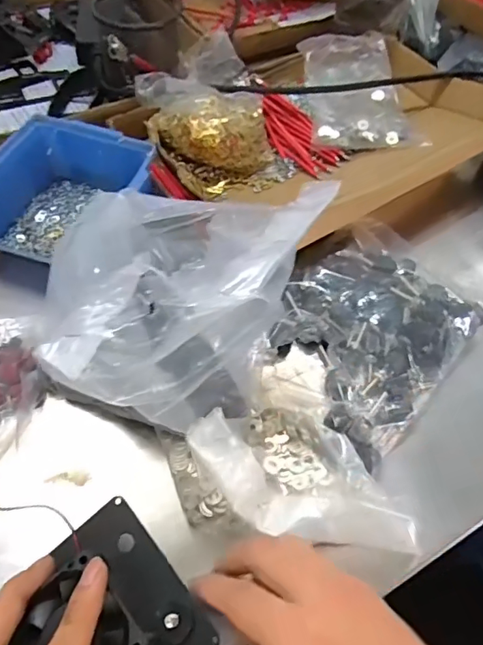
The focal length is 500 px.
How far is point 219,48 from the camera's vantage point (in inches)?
20.13

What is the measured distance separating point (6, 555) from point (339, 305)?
0.926ft

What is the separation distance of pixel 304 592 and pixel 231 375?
13.7 cm

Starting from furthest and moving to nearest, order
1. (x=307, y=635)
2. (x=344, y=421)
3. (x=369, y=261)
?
(x=369, y=261)
(x=344, y=421)
(x=307, y=635)

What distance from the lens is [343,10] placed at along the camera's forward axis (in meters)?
0.63

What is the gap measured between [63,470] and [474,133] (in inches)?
18.60

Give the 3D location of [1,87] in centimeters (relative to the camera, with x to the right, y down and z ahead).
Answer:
(-27.3, -26.8, 57.3)

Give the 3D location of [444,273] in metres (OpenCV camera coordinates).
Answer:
(0.173, -0.042, 0.428)

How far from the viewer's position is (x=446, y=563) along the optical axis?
1.877ft

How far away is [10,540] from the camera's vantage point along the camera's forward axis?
1.031ft

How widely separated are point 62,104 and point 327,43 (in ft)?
1.00

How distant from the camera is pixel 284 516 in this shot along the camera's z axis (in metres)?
0.30

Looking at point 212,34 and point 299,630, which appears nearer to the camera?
point 299,630

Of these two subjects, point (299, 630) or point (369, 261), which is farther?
point (369, 261)

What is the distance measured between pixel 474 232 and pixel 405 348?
6.40 inches

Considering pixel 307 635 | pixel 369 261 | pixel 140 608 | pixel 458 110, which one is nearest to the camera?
pixel 307 635

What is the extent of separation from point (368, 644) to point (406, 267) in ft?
0.94

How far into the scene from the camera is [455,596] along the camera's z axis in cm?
56.1

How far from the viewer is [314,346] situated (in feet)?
1.32

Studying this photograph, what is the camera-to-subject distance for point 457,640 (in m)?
0.55

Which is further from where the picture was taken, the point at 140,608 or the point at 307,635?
the point at 140,608

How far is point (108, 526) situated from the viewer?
292mm

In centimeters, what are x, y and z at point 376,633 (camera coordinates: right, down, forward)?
(6.2, 14.4, 23.2)
